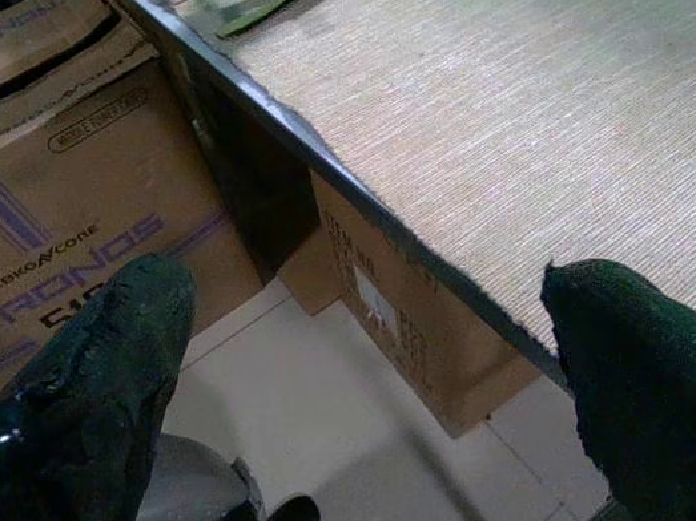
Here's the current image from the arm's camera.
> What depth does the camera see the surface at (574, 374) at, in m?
0.092 metres
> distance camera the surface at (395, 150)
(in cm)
24.2 centimetres
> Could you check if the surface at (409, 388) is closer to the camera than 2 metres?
Yes
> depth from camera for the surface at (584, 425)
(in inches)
3.5 inches
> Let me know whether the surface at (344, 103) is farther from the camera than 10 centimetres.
Yes
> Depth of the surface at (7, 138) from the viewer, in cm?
57.8 centimetres
